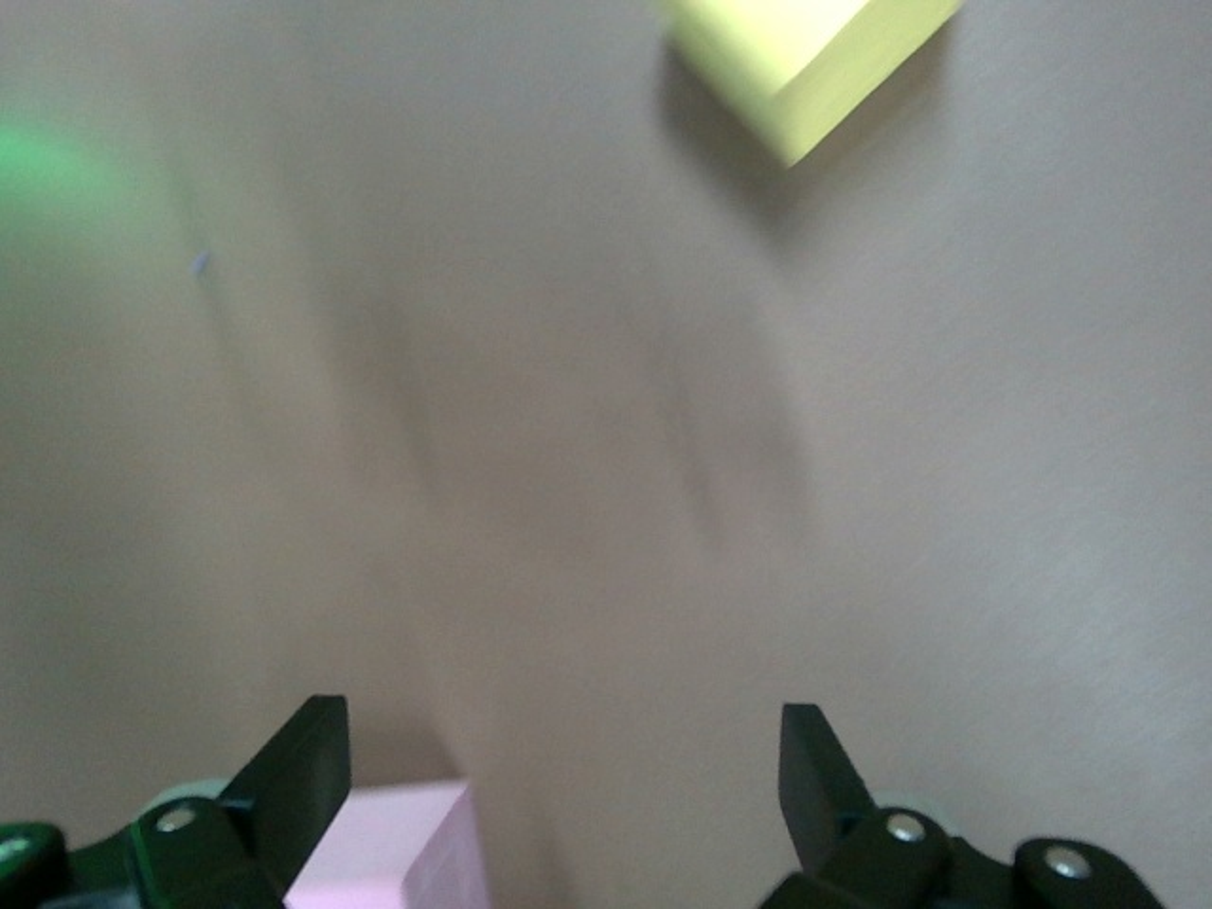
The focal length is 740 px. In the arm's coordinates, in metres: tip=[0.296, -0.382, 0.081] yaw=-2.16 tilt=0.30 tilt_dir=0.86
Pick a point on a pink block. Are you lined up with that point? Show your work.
Pink block: pixel (400, 855)
Spot straight below the gripper: (659, 631)
Error right in the image ≈ -0.074 m
Error up in the image ≈ -0.065 m
Image right, in the arm's axes = (cos(yaw), sin(yaw)) = (cos(-2.16), sin(-2.16)) = (-0.556, -0.831)
Image up, in the arm's axes = (-sin(yaw), cos(yaw)) = (0.831, -0.556)
Move = error right × image right + error up × image up = -0.074 × (-0.556, -0.831) + (-0.065) × (0.831, -0.556) = (-0.013, 0.098) m
Target = tip + move = (0.296, -0.382) + (-0.013, 0.098) = (0.283, -0.284) m
Length of the move = √((-0.013)² + 0.098²) = 0.099 m
Lined up (within 0.02 m)? 0.099 ≥ 0.02, so no
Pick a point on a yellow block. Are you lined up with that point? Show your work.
Yellow block: pixel (807, 57)
Spot straight below the gripper: (659, 631)
Error right in the image ≈ 0.052 m
Error up in the image ≈ 0.154 m
Image right, in the arm's axes = (cos(yaw), sin(yaw)) = (cos(-2.16), sin(-2.16)) = (-0.556, -0.831)
Image up, in the arm's axes = (-sin(yaw), cos(yaw)) = (0.831, -0.556)
Move = error right × image right + error up × image up = 0.052 × (-0.556, -0.831) + 0.154 × (0.831, -0.556) = (0.099, -0.129) m
Target = tip + move = (0.296, -0.382) + (0.099, -0.129) = (0.395, -0.511) m
Length of the move = √(0.099² + (-0.129)²) = 0.163 m
Lined up (within 0.02 m)? 0.163 ≥ 0.02, so no
